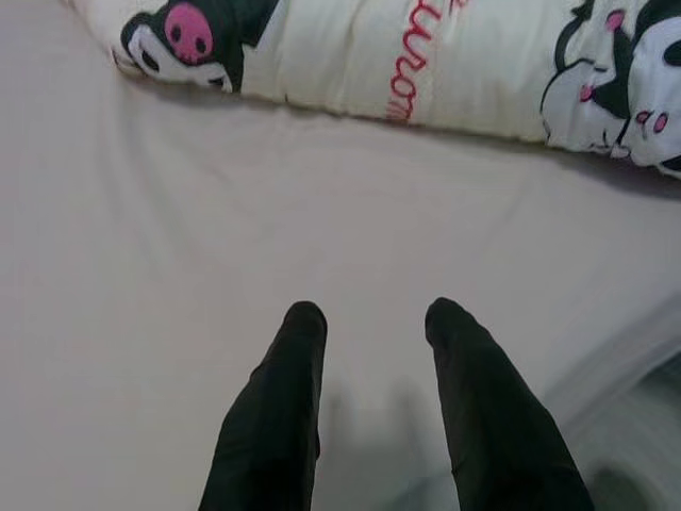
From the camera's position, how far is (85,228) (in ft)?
1.106

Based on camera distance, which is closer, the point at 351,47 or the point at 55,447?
the point at 55,447

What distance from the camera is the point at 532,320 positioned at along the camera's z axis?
258mm

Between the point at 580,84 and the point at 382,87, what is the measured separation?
0.441ft

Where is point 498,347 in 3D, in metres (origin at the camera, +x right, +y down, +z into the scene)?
(0.030, 0.018, 0.083)

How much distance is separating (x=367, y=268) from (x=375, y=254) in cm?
1.2

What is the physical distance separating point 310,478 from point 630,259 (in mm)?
278

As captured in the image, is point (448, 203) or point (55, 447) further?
point (448, 203)

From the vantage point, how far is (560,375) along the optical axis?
249mm

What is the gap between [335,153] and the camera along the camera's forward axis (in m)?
0.351

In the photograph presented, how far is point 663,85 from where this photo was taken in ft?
0.820

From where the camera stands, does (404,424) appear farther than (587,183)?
No

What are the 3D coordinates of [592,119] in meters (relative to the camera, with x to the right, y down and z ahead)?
(0.161, -0.087, 0.279)

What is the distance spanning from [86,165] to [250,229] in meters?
0.179

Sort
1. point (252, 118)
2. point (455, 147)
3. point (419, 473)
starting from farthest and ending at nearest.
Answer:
point (252, 118) → point (455, 147) → point (419, 473)

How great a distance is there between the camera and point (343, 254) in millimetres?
295

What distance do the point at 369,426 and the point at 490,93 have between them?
23.1 cm

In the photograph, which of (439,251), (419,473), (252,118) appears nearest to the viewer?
(419,473)

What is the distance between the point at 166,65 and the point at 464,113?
25.4 cm

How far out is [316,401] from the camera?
0.263 ft

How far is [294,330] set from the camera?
8.9 cm

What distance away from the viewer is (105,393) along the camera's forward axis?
25.9 centimetres

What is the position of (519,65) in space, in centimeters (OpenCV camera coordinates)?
(11.5, -12.3, 28.2)
